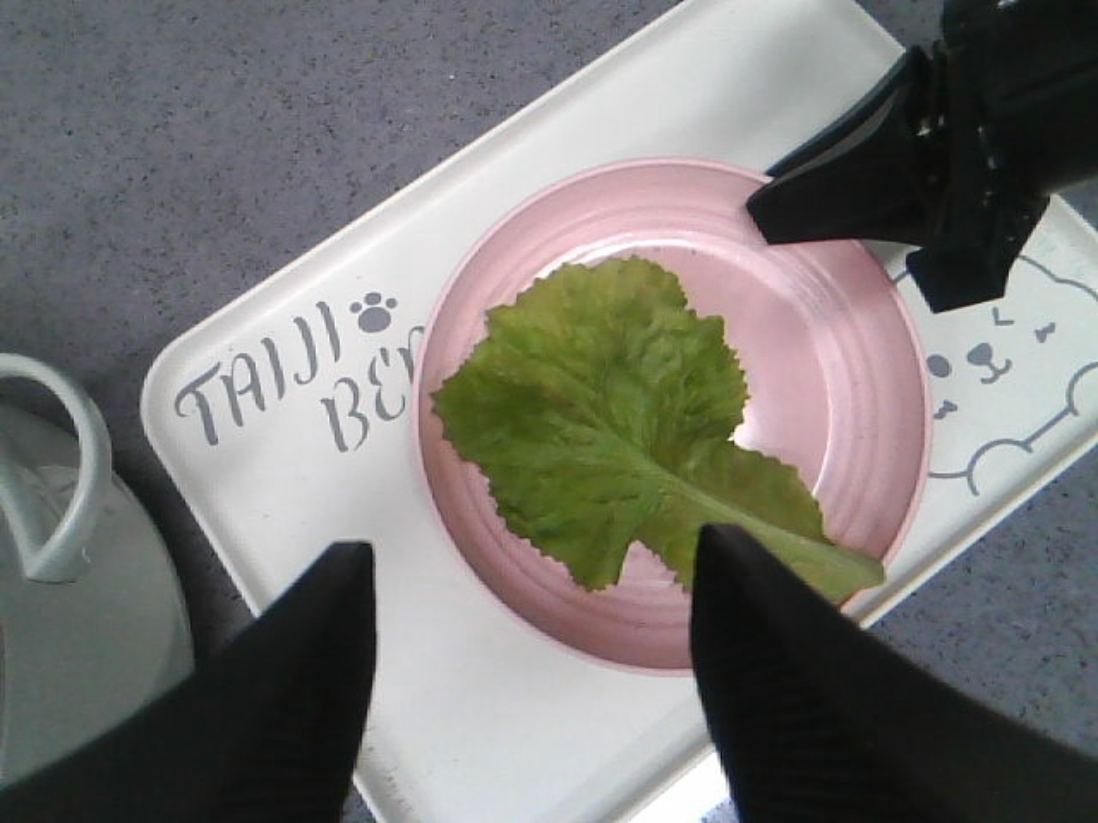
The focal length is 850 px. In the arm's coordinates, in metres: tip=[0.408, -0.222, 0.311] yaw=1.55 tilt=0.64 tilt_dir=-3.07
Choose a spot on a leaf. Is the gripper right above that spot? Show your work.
Leaf: at (601, 395)
Going straight down, the gripper lands at: (553, 598)
Error right in the image ≈ 0.020 m
Error up in the image ≈ 0.080 m
Image right, in the arm's axes = (cos(yaw), sin(yaw)) = (cos(1.55), sin(1.55)) = (0.021, 1.000)
Image up, in the arm's axes = (-sin(yaw), cos(yaw)) = (-1.000, 0.021)
Move = error right × image right + error up × image up = 0.020 × (0.021, 1.000) + 0.080 × (-1.000, 0.021) = (-0.080, 0.022) m
New position = tip + move = (0.408, -0.222) + (-0.080, 0.022) = (0.328, -0.200) m
Distance to move = √((-0.080)² + 0.022²) = 0.083 m
Lined up (within 0.02 m)? 0.083 ≥ 0.02, so no
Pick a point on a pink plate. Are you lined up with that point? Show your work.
Pink plate: at (820, 335)
Going straight down, the gripper lands at: (553, 598)
Error right in the image ≈ 0.116 m
Error up in the image ≈ 0.111 m
Image right, in the arm's axes = (cos(yaw), sin(yaw)) = (cos(1.55), sin(1.55)) = (0.021, 1.000)
Image up, in the arm's axes = (-sin(yaw), cos(yaw)) = (-1.000, 0.021)
Move = error right × image right + error up × image up = 0.116 × (0.021, 1.000) + 0.111 × (-1.000, 0.021) = (-0.109, 0.118) m
New position = tip + move = (0.408, -0.222) + (-0.109, 0.118) = (0.299, -0.104) m
Distance to move = √((-0.109)² + 0.118²) = 0.161 m
Lined up (within 0.02 m)? 0.161 ≥ 0.02, so no
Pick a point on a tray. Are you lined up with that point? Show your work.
Tray: at (277, 407)
Going straight down, the gripper lands at: (553, 598)
Error right in the image ≈ -0.123 m
Error up in the image ≈ 0.081 m
Image right, in the arm's axes = (cos(yaw), sin(yaw)) = (cos(1.55), sin(1.55)) = (0.021, 1.000)
Image up, in the arm's axes = (-sin(yaw), cos(yaw)) = (-1.000, 0.021)
Move = error right × image right + error up × image up = -0.123 × (0.021, 1.000) + 0.081 × (-1.000, 0.021) = (-0.084, -0.121) m
New position = tip + move = (0.408, -0.222) + (-0.084, -0.121) = (0.324, -0.343) m
Distance to move = √((-0.084)² + (-0.121)²) = 0.147 m
Lined up (within 0.02 m)? 0.147 ≥ 0.02, so no
